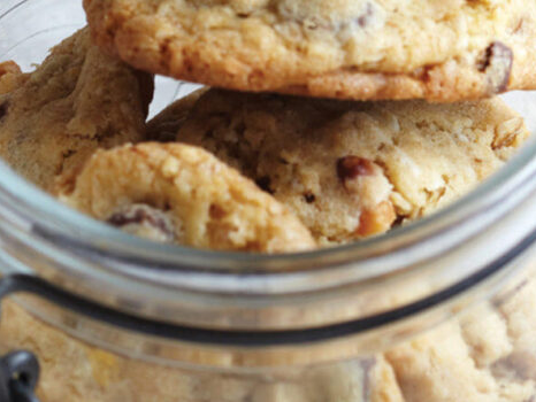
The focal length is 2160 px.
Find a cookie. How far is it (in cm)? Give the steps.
Pixel: (347, 154)
Opposite edges: (151, 136), (502, 165)
Apparent size = sqrt((502 - 151)**2 + (165 - 136)**2) = 352 px
Physical size ~ 5.2 cm
Depth = focal length * physical size / apparent size = 2160 * 5.2 / 352 = 31.9 cm
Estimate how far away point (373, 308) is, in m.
0.279
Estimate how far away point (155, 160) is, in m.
0.283
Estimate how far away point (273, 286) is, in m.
0.268
